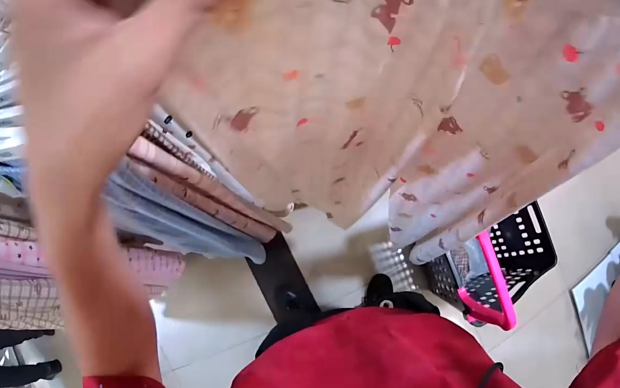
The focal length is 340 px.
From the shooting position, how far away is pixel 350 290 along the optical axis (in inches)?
56.19

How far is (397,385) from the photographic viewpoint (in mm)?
297

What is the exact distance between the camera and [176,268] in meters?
1.142

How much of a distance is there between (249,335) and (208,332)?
19.9 centimetres

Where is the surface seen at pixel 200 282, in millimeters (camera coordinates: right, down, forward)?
(-502, 398, 1430)

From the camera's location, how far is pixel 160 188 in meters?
0.423

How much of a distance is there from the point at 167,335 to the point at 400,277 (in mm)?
1137

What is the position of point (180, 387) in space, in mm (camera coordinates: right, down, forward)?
(-653, 949, 1368)

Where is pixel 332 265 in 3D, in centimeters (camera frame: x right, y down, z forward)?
(9.7, 31.5, 145.4)

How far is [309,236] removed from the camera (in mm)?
1479

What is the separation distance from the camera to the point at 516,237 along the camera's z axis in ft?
3.810

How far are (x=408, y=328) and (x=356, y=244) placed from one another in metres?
1.058

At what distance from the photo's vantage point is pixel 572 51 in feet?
0.424

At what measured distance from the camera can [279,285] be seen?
147.6 cm

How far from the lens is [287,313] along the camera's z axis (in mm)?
1469
